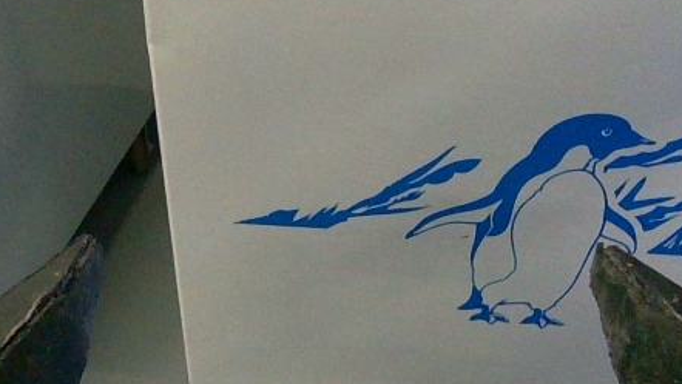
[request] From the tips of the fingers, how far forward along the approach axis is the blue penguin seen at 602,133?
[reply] Looking down the gripper's axis, the fingertips are behind the blue penguin seen at 602,133 by 14.4 cm.
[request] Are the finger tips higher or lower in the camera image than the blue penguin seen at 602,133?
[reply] The finger tips are lower in the camera image.
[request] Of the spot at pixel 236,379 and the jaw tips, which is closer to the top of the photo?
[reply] The jaw tips are closer to the top edge than the spot at pixel 236,379.
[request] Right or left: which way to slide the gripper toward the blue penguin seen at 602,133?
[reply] To center on the blue penguin seen at 602,133, the arm must translate right.
